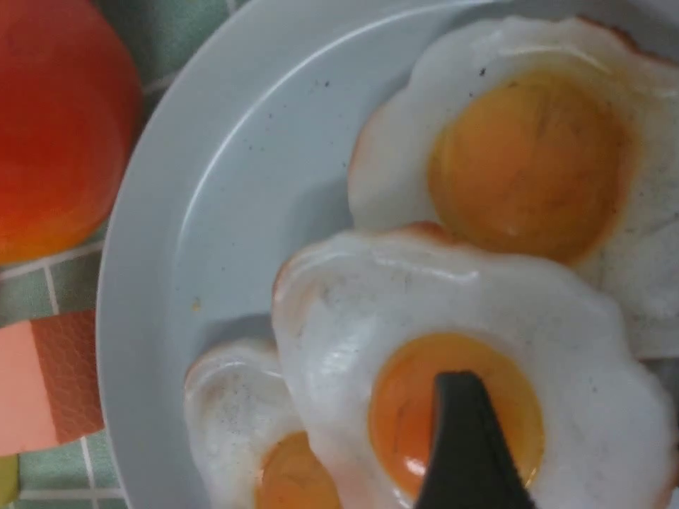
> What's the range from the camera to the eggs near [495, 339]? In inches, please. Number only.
5.1
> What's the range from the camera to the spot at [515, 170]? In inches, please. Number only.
5.2
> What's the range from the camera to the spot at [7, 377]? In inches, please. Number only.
7.1
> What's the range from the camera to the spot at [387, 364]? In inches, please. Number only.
5.5
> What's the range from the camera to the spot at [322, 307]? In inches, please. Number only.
5.9
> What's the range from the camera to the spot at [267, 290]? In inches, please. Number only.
6.7
